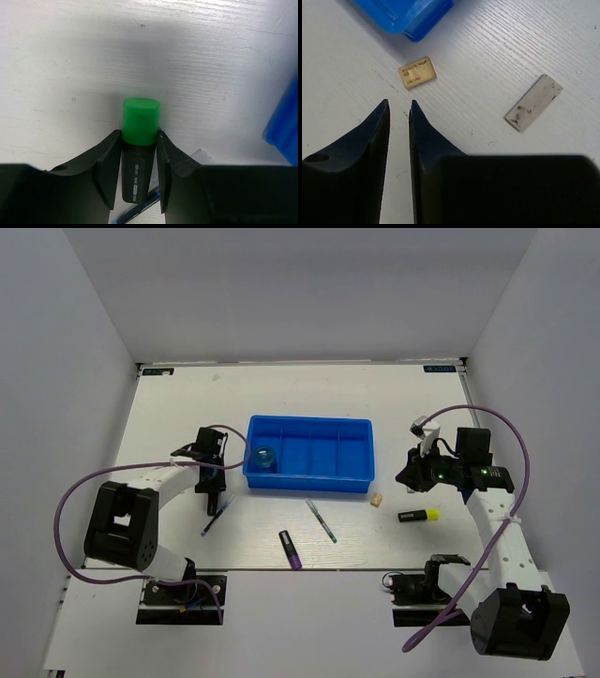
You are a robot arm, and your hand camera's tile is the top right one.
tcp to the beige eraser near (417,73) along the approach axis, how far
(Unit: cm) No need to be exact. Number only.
10

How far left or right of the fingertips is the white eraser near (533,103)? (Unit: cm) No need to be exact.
right: 12

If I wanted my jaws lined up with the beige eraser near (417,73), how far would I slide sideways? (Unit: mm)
right: 12

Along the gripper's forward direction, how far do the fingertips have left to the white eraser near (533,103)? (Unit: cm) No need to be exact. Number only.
6

